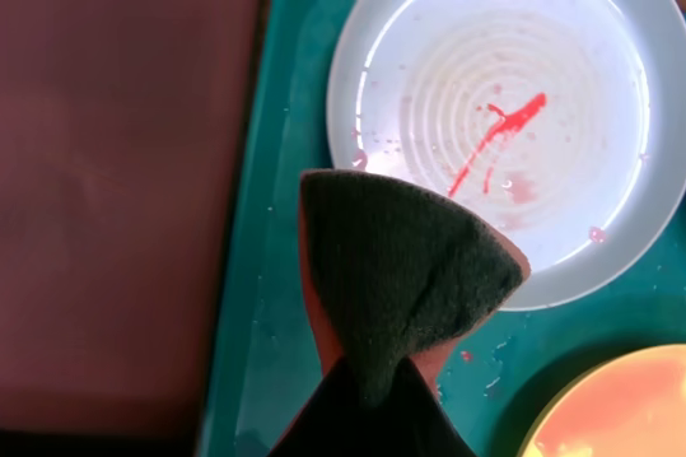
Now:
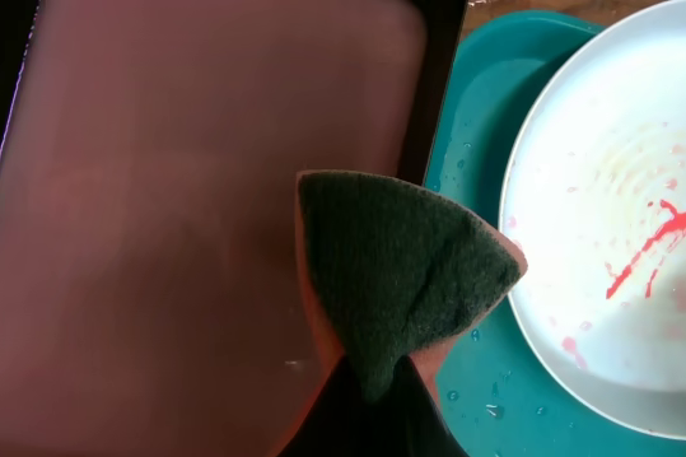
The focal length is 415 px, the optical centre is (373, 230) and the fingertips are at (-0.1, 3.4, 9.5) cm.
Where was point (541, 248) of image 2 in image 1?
[385, 156]
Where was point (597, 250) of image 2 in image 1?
[435, 154]
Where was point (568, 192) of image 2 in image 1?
[402, 102]
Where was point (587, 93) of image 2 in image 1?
[408, 9]
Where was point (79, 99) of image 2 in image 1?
out of view
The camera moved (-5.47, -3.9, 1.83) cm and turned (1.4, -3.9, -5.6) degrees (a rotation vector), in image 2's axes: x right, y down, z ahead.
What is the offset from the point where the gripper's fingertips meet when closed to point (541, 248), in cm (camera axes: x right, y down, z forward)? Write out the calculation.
Same point in image 1: (385, 156)
Lens distortion: small
Corrected for the turn = (385, 156) rotated by (-1.4, 3.9, 5.6) degrees = (420, 169)
Parallax in x = 420 - 541 = -121 px
Pixels from centre = 420 - 373 = 47 px
Depth = (focal length * move right - pixels from centre * move ahead) / parallax = (415 * (-5.47) - 47 * 1.83) / (-121) = (-2270.05 - 86.01) / (-121) = -2356.06 / (-121) = 19.5 cm
Right of the camera = (x - centre x) * depth / focal length = (541 - 373) * 19.5 / 415 = 7.9 cm
Down from the camera = (y - centre y) * depth / focal length = (248 - 230) * 19.5 / 415 = 0.8 cm
Offset = (right, down, depth) - fingertips = (7.9, 0.8, 19.5) - (-0.1, 3.4, 9.5) = (8.0, -2.6, 10.0) cm
Between the fingers? no
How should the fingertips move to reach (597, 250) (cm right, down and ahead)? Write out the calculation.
Same point in image 1: (435, 154)
Lens distortion: small
Corrected for the turn = (435, 154) rotated by (-1.4, 3.9, 5.6) degrees = (471, 171)
Parallax in x = 471 - 597 = -126 px
Pixels from centre = 471 - 373 = 98 px
Depth = (focal length * move right - pixels from centre * move ahead) / parallax = (415 * (-5.47) - 98 * 1.83) / (-126) = (-2270.05 - 179.34) / (-126) = -2449.39 / (-126) = 19.4 cm
Right of the camera = (x - centre x) * depth / focal length = (597 - 373) * 19.4 / 415 = 10.5 cm
Down from the camera = (y - centre y) * depth / focal length = (250 - 230) * 19.4 / 415 = 0.9 cm
Offset = (right, down, depth) - fingertips = (10.5, 0.9, 19.4) - (-0.1, 3.4, 9.5) = (10.6, -2.5, 9.9) cm
Between the fingers? no
